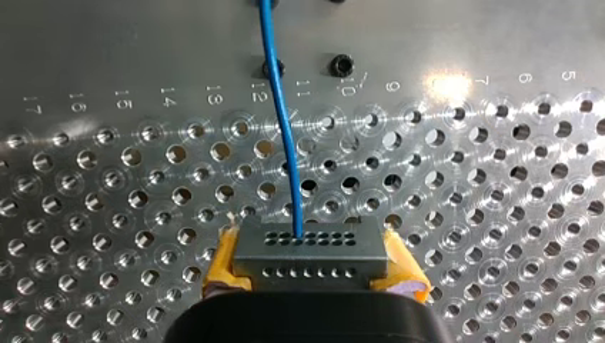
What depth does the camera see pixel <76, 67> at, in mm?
187 mm.
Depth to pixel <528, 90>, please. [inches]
7.8 in.
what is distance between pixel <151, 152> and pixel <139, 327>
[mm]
91 mm.
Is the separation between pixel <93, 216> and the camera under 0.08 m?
No.
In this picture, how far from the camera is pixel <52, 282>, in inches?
8.3 in.
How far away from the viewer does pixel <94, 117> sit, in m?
0.193 m.
